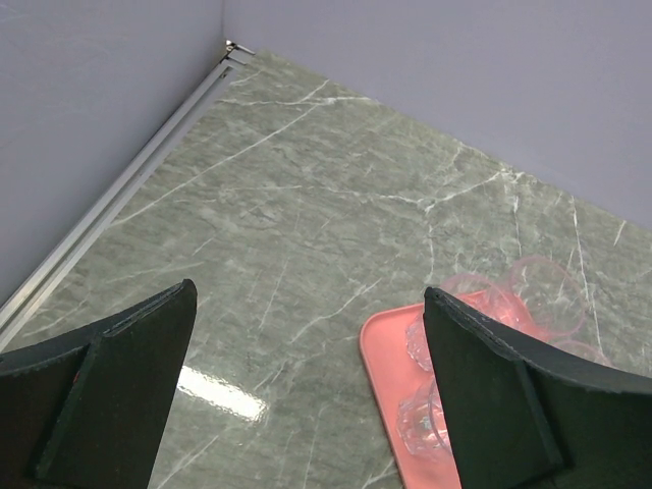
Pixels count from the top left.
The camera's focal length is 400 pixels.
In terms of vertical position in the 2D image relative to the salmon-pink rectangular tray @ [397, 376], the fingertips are further up.
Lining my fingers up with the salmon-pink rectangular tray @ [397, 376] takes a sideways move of 3 inches right.
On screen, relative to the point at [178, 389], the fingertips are higher.
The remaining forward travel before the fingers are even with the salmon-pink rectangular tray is 3 inches.
